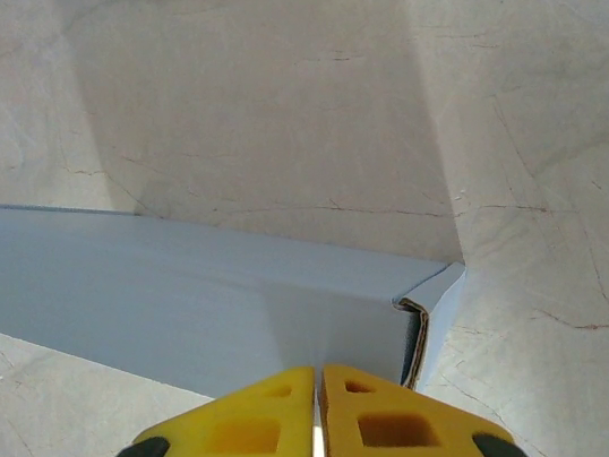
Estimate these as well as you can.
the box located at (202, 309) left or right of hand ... left
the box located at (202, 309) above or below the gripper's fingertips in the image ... above
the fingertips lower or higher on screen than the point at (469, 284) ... lower
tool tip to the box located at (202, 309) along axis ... 1.9 cm
